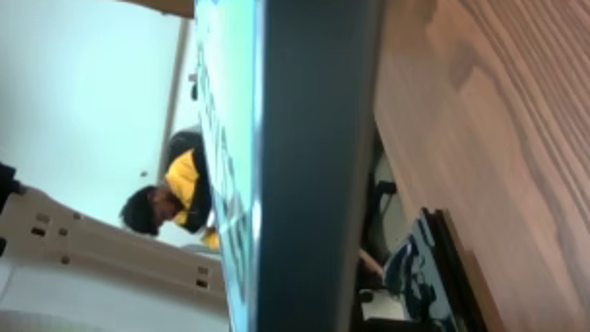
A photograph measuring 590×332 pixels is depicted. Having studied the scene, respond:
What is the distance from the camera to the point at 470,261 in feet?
1.689

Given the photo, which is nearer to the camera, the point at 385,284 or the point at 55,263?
the point at 55,263

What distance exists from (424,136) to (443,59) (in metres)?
0.078

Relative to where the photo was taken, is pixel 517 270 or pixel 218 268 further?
pixel 517 270

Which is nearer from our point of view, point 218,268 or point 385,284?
point 218,268

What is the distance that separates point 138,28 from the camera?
8.416 feet

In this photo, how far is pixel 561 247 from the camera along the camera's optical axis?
40.8 cm

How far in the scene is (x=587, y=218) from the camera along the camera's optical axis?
15.35 inches

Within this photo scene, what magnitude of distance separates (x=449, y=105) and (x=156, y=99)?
2285 mm

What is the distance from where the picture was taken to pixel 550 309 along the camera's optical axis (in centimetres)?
41.0

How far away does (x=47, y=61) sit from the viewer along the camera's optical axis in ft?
8.546

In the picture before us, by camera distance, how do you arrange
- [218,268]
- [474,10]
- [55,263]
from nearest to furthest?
[55,263] → [218,268] → [474,10]

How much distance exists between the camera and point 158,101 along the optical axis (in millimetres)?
2741

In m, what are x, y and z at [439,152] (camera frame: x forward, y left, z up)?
(0.596, -0.133, 0.013)

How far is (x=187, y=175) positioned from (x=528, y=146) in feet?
6.906

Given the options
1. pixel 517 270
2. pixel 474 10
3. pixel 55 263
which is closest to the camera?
pixel 55 263

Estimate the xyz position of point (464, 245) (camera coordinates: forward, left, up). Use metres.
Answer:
(0.529, -0.138, -0.065)

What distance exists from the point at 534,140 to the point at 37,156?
8.966ft

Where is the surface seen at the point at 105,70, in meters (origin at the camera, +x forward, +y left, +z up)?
(2.648, 0.814, 0.409)

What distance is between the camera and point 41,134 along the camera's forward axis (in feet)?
9.112

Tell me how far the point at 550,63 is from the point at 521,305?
0.169 metres

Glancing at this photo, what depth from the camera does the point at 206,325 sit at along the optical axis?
387 millimetres

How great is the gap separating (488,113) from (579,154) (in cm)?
12.3
